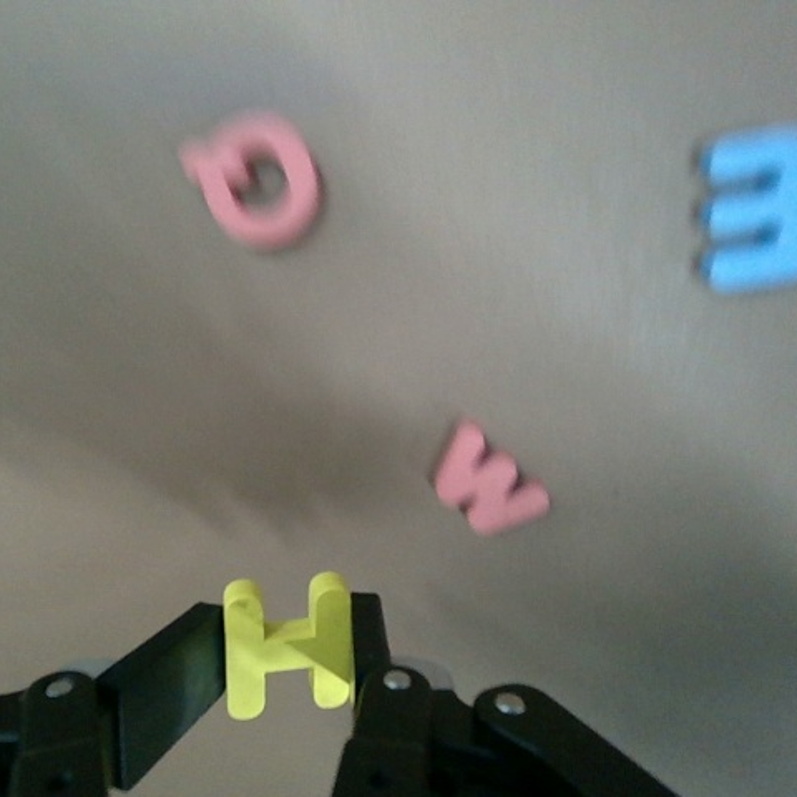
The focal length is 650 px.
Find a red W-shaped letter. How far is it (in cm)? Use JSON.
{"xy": [488, 482], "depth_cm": 19.7}
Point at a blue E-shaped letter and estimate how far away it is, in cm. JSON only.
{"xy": [757, 210], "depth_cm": 16.4}
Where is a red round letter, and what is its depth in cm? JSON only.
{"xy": [258, 178], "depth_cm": 18.5}
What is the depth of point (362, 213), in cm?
18.5
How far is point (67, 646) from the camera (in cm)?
24.9
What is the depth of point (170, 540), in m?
0.227
